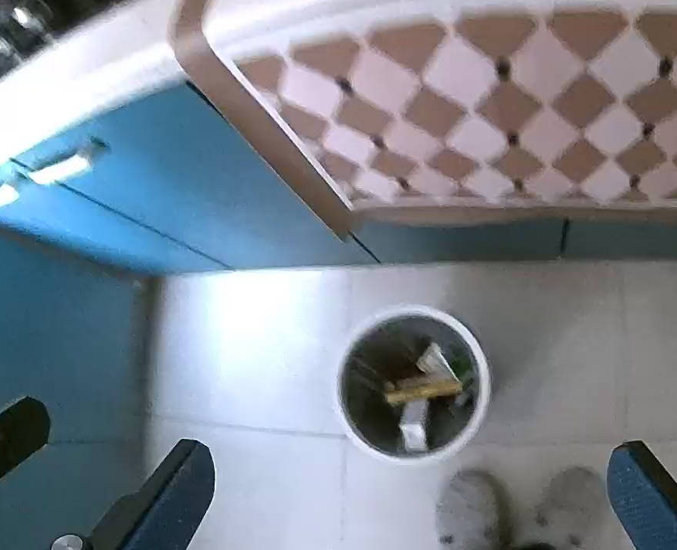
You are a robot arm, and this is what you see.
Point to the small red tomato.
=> Small red tomato not visible
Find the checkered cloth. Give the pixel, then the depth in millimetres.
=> 605,117, 325 millimetres
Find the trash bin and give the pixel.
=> 478,360
